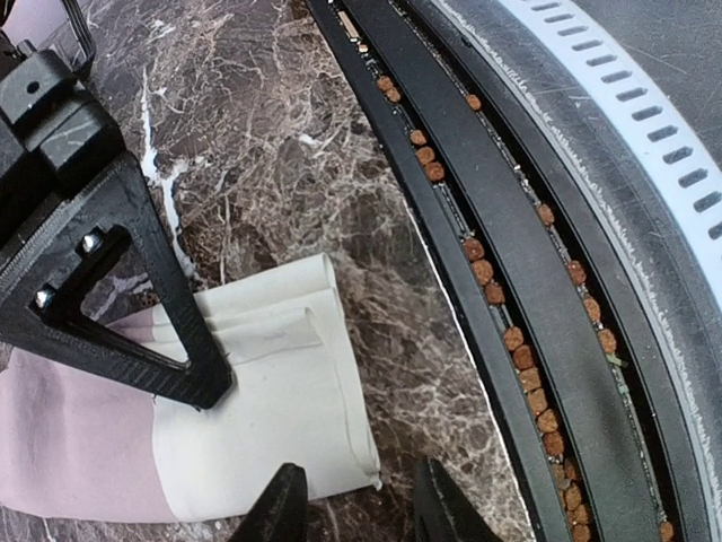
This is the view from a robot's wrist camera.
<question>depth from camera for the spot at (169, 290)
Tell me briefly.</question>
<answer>Along the camera's viewing axis, the spot at (169, 290) is 101mm out.</answer>
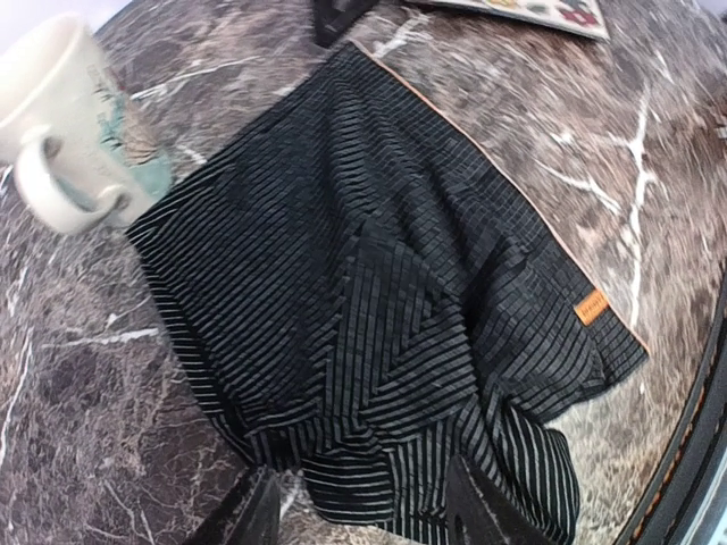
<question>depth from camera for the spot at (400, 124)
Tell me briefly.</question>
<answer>Along the camera's viewing axis, the spot at (400, 124) is 260mm out.</answer>
